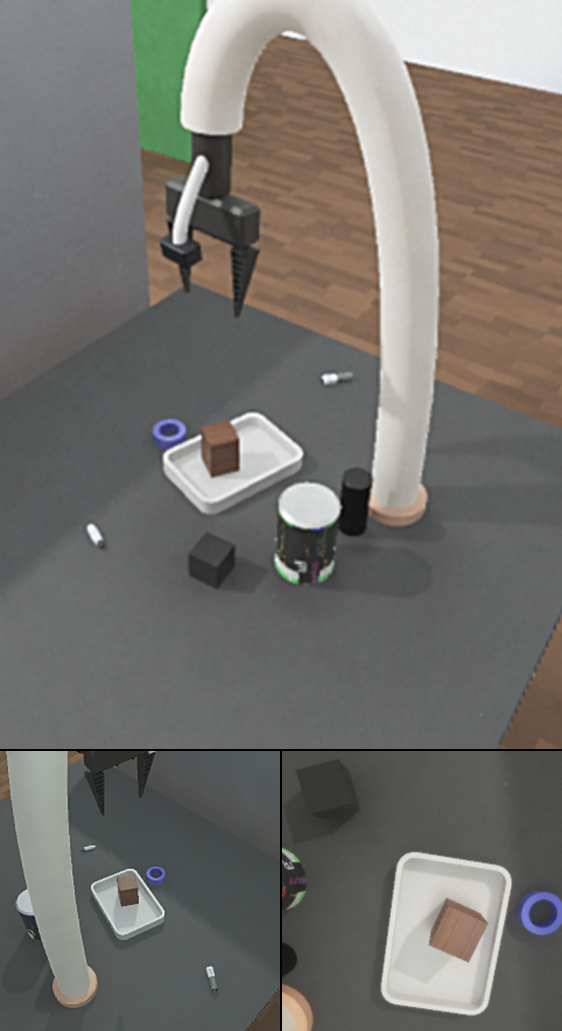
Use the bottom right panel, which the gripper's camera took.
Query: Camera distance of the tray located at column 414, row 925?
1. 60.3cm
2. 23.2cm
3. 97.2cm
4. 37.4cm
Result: 4.
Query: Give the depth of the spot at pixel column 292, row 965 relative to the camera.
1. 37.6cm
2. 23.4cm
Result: 1.
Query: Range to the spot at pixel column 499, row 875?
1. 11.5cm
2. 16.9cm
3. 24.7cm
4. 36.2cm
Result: 4.
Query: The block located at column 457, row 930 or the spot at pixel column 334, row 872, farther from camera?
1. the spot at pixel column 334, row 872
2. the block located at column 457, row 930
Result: 1.
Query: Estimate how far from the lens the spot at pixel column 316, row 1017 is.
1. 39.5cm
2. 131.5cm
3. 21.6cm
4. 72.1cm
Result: 1.
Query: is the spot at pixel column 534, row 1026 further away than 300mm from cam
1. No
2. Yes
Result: 2.
